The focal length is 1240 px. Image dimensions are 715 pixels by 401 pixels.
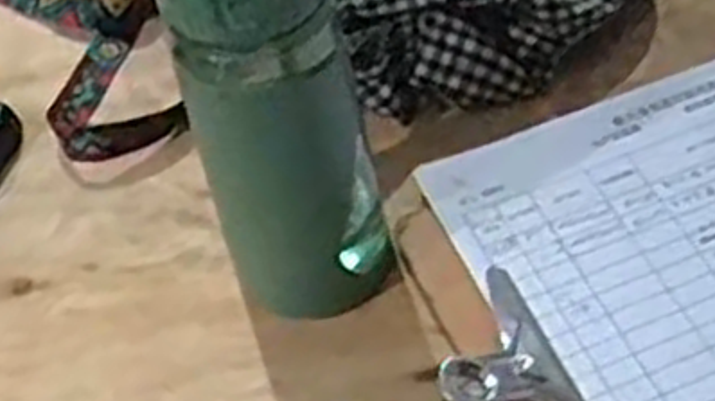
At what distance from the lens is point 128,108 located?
0.681 m

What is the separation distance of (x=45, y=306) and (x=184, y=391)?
0.088 meters

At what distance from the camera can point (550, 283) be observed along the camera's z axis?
560 millimetres

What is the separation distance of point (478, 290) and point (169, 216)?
168 millimetres

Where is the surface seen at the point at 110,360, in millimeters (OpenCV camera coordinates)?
(-112, 73, 581)

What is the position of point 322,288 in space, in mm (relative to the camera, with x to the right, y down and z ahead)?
(-15, 39, 558)

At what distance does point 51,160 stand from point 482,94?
0.741ft

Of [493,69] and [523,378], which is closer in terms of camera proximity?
[523,378]

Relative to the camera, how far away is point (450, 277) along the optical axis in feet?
1.886

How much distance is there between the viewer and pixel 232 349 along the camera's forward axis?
1.867ft

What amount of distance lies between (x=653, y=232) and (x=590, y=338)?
69 millimetres

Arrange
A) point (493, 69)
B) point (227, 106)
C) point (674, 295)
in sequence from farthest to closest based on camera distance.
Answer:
point (493, 69), point (674, 295), point (227, 106)

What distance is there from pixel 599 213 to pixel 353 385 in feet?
0.473

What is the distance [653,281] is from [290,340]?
0.168 metres

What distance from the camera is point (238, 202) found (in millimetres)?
526

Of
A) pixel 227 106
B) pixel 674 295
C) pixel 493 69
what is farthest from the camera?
pixel 493 69

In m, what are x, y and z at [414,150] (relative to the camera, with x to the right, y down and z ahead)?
(0.029, -0.026, 0.633)

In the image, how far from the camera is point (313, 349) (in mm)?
559

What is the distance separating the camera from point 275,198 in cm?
52.0

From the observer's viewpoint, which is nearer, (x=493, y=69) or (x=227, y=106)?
(x=227, y=106)

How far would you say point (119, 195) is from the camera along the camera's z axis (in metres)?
0.651

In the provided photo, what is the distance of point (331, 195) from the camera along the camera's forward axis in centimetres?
51.7

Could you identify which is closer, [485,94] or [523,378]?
[523,378]
